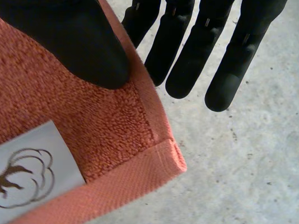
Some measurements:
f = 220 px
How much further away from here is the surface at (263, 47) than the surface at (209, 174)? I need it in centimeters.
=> 16.0cm
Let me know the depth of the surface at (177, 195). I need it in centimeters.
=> 54.5cm
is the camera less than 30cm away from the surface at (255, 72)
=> no
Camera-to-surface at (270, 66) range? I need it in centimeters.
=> 73.8cm
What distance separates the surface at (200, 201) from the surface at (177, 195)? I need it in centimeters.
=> 6.8cm
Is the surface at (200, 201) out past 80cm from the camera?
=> no
